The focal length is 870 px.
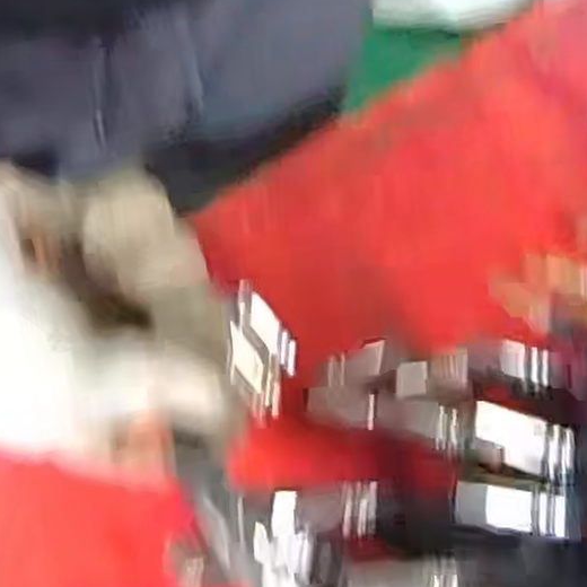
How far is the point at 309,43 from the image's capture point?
565 millimetres

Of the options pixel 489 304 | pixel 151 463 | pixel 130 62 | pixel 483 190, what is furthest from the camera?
pixel 483 190

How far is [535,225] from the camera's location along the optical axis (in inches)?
22.05

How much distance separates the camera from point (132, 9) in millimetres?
448

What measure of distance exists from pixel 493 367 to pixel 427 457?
67 mm

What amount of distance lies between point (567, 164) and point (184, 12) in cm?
27.6

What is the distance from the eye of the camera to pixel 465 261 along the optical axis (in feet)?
1.809

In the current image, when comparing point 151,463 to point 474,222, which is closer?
point 151,463

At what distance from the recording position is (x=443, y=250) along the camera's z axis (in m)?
0.559

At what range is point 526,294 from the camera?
1.607 feet

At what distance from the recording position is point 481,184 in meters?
0.584

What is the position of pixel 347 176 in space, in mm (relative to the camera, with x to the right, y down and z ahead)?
(36, -79, 585)

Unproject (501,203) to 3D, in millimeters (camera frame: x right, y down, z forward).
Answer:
(137, -59, 574)

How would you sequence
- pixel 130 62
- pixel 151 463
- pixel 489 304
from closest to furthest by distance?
pixel 151 463 < pixel 130 62 < pixel 489 304

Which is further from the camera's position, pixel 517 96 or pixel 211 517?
pixel 517 96

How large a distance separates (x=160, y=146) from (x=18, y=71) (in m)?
0.108

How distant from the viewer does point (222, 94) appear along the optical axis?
53.1cm

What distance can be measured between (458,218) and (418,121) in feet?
0.279

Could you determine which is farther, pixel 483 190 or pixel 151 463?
pixel 483 190

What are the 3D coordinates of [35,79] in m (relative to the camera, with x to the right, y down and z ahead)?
(-0.139, -0.116, 0.473)

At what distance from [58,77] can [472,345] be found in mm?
279

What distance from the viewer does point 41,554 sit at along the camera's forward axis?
1.574 ft

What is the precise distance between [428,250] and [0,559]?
12.24 inches
